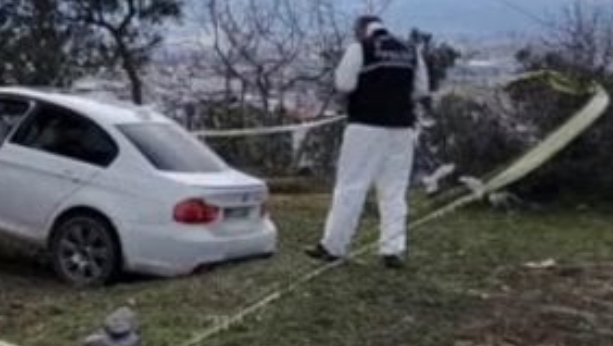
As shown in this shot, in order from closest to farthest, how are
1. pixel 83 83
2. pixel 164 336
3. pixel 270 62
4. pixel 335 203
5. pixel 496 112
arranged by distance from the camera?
pixel 164 336, pixel 335 203, pixel 496 112, pixel 83 83, pixel 270 62

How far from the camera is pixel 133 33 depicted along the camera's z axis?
21.1 metres

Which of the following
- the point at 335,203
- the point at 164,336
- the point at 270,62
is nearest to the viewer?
the point at 164,336

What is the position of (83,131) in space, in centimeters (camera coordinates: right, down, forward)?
(-170, -31, 1111)

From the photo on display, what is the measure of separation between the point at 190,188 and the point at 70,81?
9248 millimetres

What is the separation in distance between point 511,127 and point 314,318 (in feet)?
23.6

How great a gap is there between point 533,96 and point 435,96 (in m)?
1.13

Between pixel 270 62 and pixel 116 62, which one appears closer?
pixel 116 62

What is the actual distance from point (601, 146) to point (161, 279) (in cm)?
580

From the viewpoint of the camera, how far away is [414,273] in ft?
34.6

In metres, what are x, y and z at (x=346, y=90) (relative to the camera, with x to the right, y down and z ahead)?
(0.28, -0.59, 10.48)

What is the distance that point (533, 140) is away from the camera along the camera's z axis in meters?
15.3

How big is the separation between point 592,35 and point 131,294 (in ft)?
37.9

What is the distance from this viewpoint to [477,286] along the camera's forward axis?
10142 mm

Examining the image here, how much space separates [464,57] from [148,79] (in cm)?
484

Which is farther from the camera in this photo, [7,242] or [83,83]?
[83,83]

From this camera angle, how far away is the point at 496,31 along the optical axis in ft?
79.7

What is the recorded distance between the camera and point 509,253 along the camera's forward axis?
1180cm

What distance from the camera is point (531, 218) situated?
556 inches

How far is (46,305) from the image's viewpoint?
9485mm

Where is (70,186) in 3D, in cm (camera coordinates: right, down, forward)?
(-178, 10, 1095)

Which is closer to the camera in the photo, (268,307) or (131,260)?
(268,307)

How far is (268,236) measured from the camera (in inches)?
453
